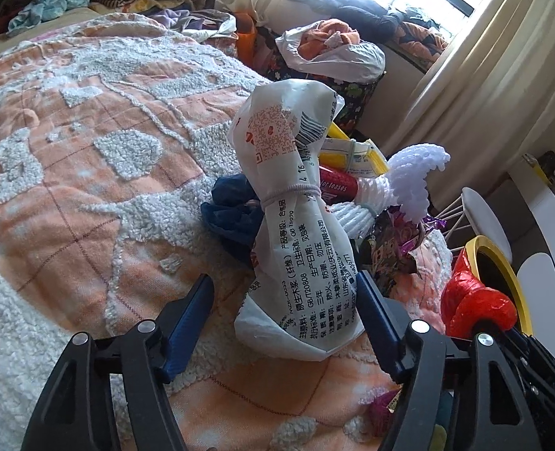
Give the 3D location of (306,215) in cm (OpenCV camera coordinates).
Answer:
(1.3, -0.5, 10.8)

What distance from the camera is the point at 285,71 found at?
36.29 inches

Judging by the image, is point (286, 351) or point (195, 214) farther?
point (195, 214)

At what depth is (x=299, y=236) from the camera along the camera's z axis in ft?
0.348

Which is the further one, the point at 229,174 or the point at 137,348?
the point at 229,174

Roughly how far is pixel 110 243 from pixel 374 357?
18.0 cm

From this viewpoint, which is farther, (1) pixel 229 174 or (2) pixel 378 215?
(1) pixel 229 174

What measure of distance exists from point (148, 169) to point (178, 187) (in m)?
0.026

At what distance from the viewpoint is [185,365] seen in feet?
0.240

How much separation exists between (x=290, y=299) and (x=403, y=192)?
0.366 feet

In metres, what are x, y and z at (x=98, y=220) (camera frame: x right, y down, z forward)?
(-0.102, -0.002, 0.113)

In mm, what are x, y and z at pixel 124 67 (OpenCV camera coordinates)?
(-196, -199, 218)

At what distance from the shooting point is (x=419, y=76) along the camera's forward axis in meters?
0.943

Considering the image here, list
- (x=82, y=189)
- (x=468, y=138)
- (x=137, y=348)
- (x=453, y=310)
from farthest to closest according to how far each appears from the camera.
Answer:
(x=468, y=138), (x=453, y=310), (x=82, y=189), (x=137, y=348)

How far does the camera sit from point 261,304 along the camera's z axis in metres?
0.103

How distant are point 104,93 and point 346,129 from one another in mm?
1085

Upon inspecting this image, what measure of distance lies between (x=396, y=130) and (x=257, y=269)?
1.235 meters

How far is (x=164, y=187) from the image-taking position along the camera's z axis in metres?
0.150

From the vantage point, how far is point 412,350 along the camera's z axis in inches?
2.51

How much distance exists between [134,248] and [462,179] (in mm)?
1409

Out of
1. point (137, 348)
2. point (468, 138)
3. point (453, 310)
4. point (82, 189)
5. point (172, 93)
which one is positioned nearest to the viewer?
point (137, 348)

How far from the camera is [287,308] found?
3.91 inches

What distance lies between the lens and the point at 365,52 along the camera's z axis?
78.3cm
